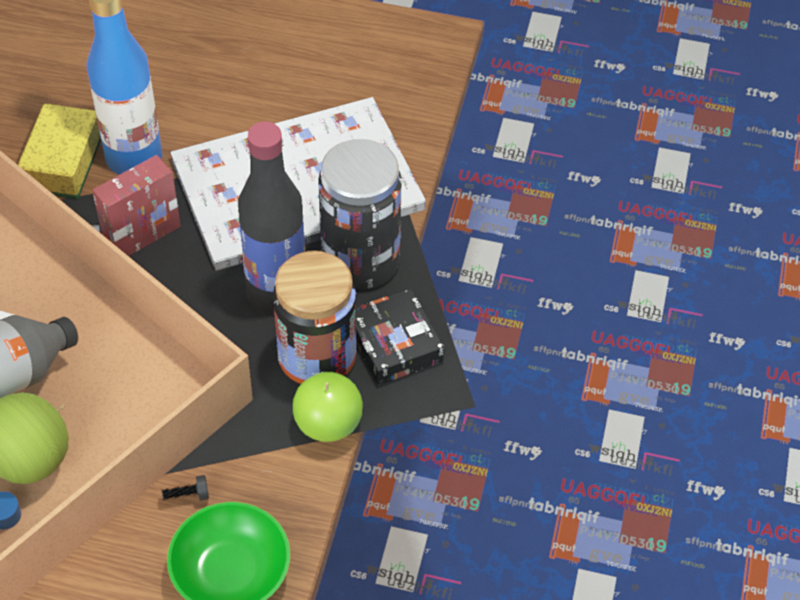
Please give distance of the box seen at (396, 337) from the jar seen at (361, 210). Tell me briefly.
roughly 13 cm
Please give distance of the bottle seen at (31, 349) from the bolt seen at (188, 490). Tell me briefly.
roughly 19 cm
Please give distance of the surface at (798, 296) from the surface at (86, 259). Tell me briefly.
roughly 123 cm
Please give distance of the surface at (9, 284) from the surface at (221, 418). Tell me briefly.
roughly 27 cm
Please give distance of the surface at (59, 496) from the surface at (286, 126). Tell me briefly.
roughly 48 cm
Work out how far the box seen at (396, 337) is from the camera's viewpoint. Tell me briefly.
Approximately 147 cm.
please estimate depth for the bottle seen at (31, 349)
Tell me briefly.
Estimated at 139 cm.
